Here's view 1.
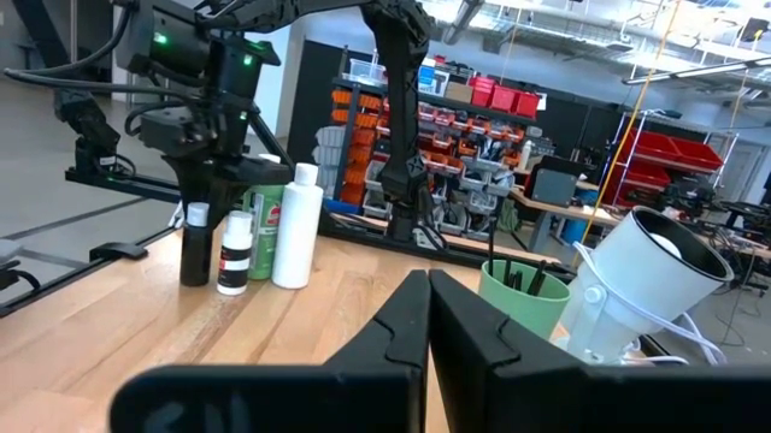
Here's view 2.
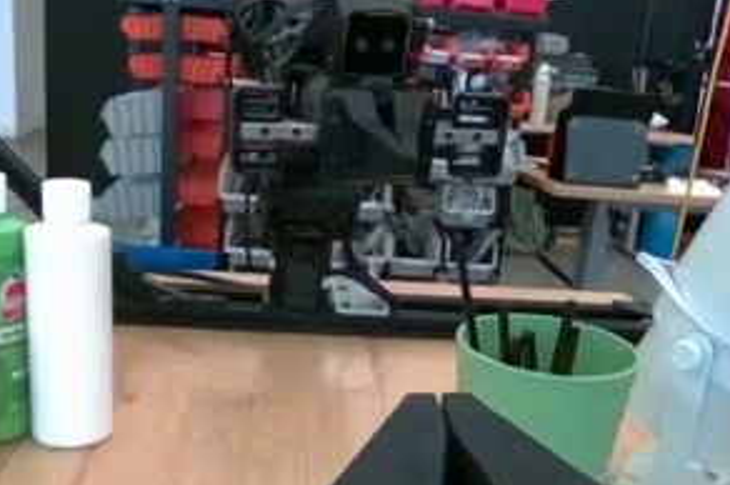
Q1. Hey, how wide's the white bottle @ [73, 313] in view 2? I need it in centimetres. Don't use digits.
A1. five centimetres

